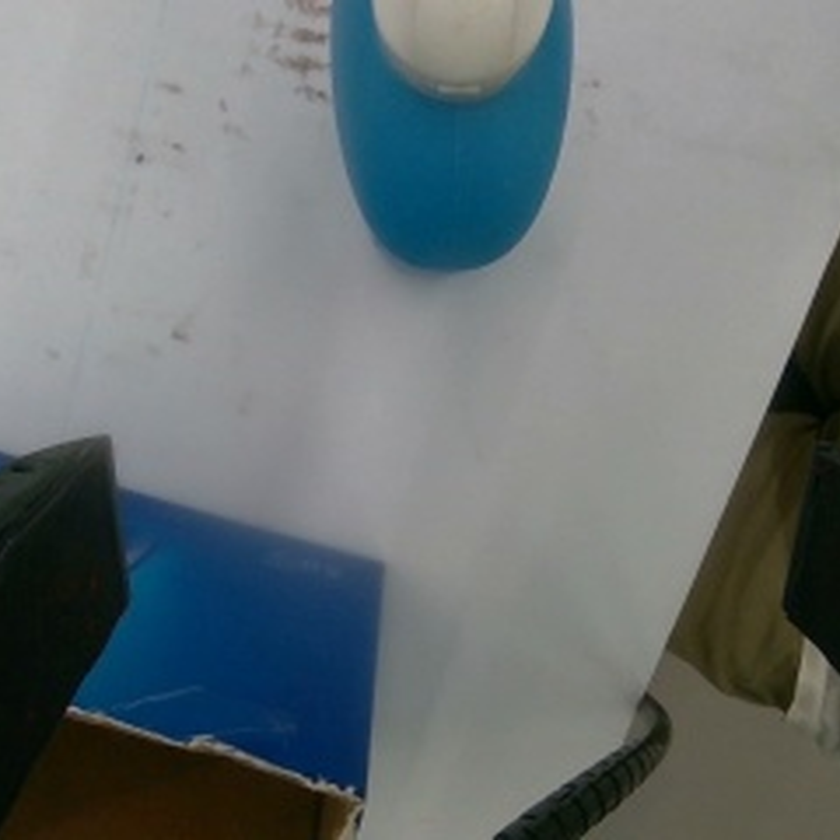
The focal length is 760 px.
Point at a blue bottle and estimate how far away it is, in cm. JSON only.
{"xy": [453, 68], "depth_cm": 13.5}
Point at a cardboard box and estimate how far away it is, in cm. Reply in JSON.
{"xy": [211, 743], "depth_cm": 18.8}
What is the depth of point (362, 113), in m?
0.153
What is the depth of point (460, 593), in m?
0.346
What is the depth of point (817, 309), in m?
0.498
